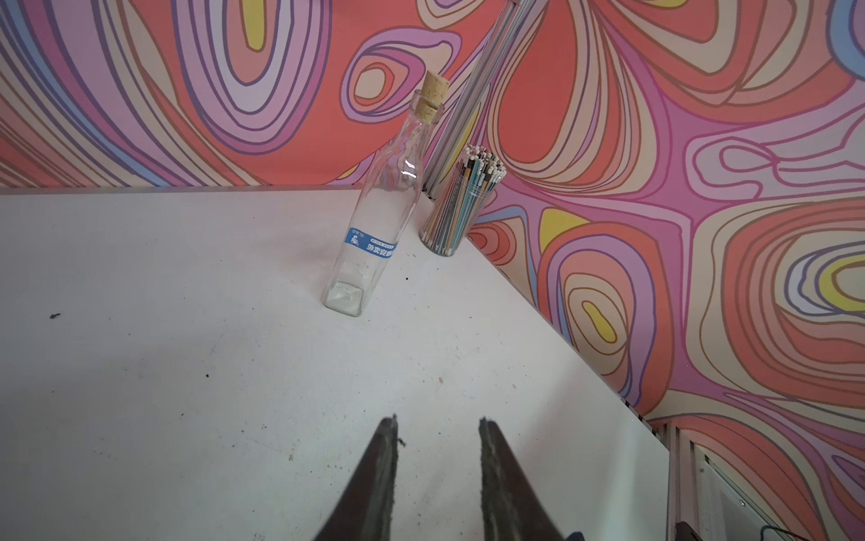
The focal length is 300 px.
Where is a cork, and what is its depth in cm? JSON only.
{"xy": [434, 91], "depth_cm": 25.9}
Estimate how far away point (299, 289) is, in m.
0.385
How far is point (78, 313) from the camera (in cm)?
25.9
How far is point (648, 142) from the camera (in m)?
0.528
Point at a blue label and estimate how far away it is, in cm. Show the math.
Location: (365, 241)
Edge pixels: (347, 234), (392, 252)
Apparent size = √((392 − 347)² + (252 − 234)²) = 48 px
True size ≈ 5.1 cm
Distance from the camera = focal length × true size ÷ apparent size = 300 × 5.1 ÷ 48 = 31.9 cm
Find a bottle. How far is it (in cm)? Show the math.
Location: (394, 177)
Edge pixels: (346, 313), (434, 73)
Apparent size = √((434 − 346)² + (313 − 73)²) = 256 px
True size ≈ 27.3 cm
Distance from the camera = focal length × true size ÷ apparent size = 300 × 27.3 ÷ 256 = 32.0 cm
